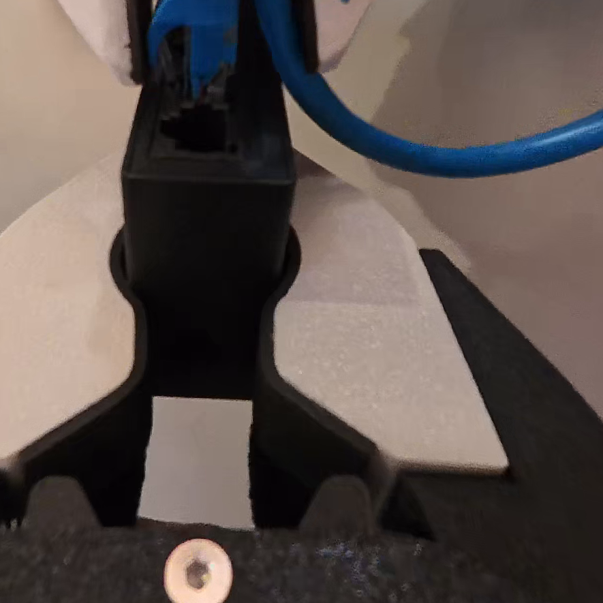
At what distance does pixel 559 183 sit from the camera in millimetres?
227

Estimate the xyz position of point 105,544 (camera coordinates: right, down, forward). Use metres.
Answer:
(-0.019, 0.022, 0.054)

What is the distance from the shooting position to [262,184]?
72 mm

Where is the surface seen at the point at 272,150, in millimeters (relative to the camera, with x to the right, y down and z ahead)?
(-4, -22, 75)

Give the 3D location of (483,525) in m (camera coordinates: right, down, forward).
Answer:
(0.018, 0.022, 0.066)

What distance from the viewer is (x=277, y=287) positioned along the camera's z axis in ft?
0.288

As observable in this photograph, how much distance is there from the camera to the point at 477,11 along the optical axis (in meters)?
0.258

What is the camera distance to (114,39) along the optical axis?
0.245ft

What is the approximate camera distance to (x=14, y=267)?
83 mm

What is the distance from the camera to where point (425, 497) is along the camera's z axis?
67mm

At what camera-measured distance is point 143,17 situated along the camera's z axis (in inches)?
2.98

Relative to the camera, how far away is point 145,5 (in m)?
0.076
